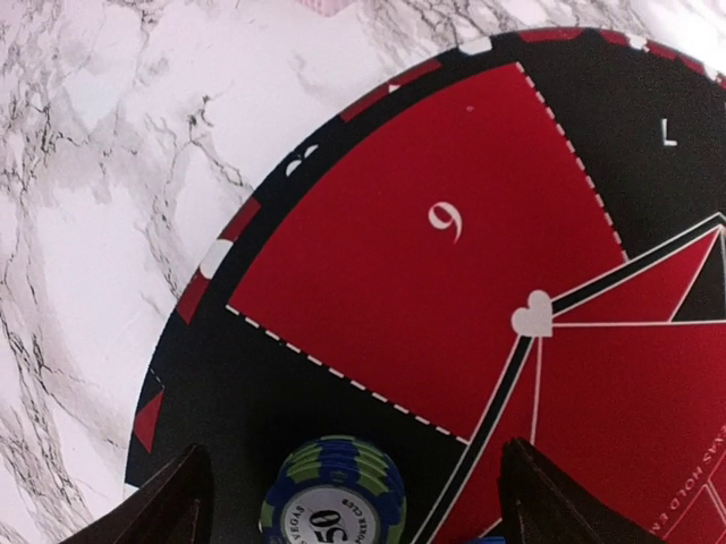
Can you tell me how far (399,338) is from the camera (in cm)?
11.7

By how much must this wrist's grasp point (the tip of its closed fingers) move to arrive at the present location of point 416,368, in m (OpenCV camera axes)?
(0.018, -0.021, 0.022)

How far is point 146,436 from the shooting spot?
113mm

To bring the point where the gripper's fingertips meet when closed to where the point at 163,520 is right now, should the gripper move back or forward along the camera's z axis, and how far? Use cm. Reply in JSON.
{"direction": "back", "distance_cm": 2.9}

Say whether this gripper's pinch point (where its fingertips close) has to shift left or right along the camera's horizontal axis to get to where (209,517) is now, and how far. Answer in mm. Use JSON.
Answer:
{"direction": "left", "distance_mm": 40}

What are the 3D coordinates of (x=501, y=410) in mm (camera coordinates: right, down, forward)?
(47, 45, 113)

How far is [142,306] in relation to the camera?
0.402 feet

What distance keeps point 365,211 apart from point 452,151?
37mm

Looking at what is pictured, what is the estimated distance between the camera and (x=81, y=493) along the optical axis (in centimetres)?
11.1

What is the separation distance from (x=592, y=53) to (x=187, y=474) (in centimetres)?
21.3

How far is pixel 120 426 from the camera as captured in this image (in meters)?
0.116

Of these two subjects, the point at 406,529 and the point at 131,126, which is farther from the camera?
the point at 131,126

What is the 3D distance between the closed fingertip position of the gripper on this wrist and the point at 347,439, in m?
0.017

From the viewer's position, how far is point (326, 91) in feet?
0.439

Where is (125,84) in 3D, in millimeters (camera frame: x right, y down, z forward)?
(-100, -81, 138)

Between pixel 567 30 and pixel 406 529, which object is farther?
pixel 567 30

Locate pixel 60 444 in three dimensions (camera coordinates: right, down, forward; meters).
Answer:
(-0.116, 0.070, 0.114)

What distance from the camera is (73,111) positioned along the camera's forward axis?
0.137 m

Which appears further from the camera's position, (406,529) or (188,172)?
(188,172)

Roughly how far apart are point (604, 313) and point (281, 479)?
0.117m

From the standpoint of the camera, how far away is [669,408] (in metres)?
0.111

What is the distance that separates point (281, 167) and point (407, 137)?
1.73 inches

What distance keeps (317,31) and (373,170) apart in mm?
69

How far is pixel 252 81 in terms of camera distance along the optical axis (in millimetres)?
135

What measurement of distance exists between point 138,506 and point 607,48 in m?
0.233
